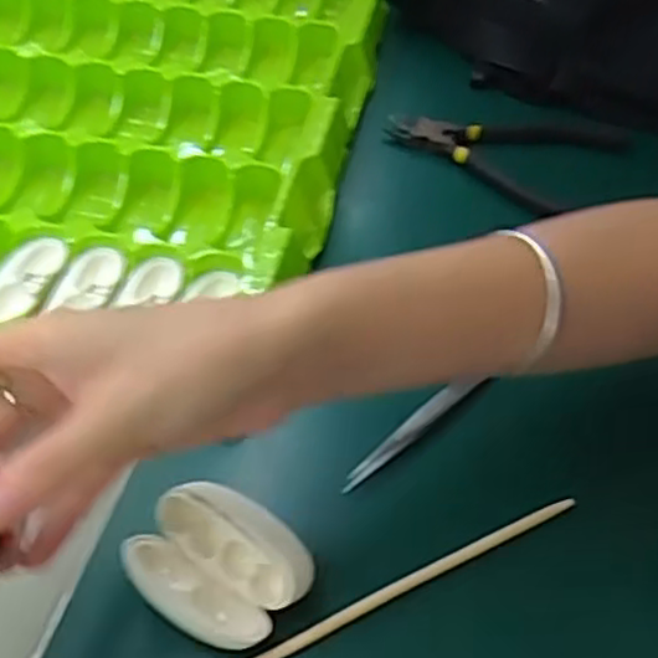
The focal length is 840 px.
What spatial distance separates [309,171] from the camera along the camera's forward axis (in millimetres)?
500

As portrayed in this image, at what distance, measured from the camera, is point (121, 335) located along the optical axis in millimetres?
271

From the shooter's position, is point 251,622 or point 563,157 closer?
point 251,622

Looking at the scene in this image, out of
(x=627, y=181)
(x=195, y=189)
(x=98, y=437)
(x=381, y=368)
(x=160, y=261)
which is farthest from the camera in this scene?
(x=627, y=181)

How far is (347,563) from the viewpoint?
1.235 feet

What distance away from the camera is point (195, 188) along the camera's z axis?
0.504 metres

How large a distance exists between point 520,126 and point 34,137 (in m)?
0.300

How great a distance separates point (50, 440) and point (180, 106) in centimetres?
34.7

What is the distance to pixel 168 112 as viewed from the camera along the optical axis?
0.544 m

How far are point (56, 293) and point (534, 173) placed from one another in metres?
0.303

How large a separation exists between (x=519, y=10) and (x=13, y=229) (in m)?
0.360

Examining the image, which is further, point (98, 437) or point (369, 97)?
point (369, 97)

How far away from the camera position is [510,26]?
0.598m

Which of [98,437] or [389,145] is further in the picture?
[389,145]

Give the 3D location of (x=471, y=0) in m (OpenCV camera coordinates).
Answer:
(0.098, -0.221, 0.602)

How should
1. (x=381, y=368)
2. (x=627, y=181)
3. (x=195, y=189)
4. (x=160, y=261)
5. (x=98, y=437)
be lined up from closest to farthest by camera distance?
1. (x=98, y=437)
2. (x=381, y=368)
3. (x=160, y=261)
4. (x=195, y=189)
5. (x=627, y=181)

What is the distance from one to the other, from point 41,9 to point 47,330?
419mm

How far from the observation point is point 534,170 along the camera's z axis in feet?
1.800

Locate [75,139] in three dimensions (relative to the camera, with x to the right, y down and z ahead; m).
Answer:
(-0.143, -0.105, 0.506)

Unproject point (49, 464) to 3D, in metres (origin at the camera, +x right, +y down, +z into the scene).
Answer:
(-0.086, 0.043, 0.261)

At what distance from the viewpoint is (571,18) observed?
574 millimetres

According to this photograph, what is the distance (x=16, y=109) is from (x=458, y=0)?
30.6cm

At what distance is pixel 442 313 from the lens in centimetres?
31.0
